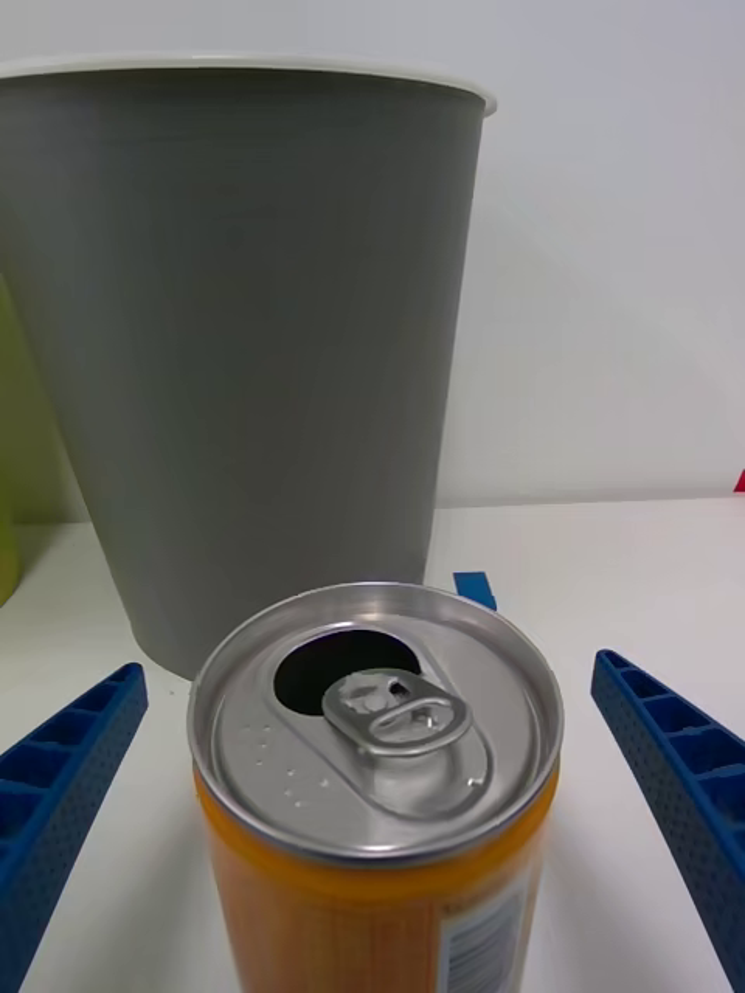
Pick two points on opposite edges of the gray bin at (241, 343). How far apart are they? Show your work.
True size ≈ 15.8 cm
Edge pixels: (41, 370), (449, 370)
Apparent size = 449 - 41 = 408 px
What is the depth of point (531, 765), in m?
0.07
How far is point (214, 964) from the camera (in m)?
0.17
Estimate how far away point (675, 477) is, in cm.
43.7
